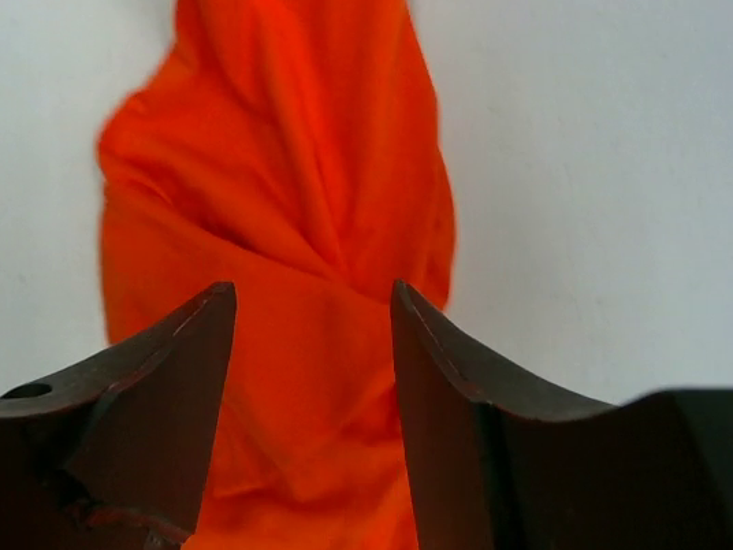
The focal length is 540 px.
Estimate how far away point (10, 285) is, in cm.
29.8
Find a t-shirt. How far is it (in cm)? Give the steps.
Pixel: (293, 174)
Edges: (101, 228), (454, 228)
Size in the image = 454 − 101 = 353 px
Actual size ≈ 19.6 cm
Distance from the camera = focal length × actual size ÷ size in the image = 540 × 19.6 ÷ 353 = 30.0 cm
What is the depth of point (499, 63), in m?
0.33
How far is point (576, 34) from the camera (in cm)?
33.3
